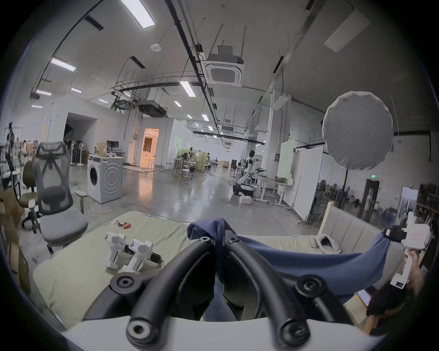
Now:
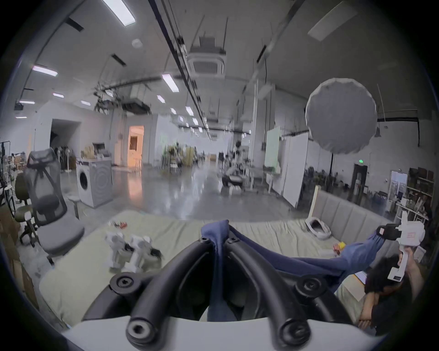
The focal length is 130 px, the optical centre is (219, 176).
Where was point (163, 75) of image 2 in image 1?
[181, 81]
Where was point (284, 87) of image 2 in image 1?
[300, 97]
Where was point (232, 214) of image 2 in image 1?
[240, 223]
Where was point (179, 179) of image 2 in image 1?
[190, 184]
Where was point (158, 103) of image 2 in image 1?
[174, 107]
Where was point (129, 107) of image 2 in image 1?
[145, 109]
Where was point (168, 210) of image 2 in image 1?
[176, 213]
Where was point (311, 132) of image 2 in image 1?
[327, 145]
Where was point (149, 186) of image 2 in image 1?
[159, 188]
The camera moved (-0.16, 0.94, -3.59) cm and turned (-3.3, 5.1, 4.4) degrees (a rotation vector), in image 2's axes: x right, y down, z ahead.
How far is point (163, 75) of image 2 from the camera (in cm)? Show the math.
In image 1: (181, 81)
Lens distortion: too large to triangulate
Depth by eye ≈ 299.6 cm
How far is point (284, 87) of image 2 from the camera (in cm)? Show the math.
In image 1: (300, 97)
Lens distortion: too large to triangulate
Depth by eye ≈ 528.0 cm
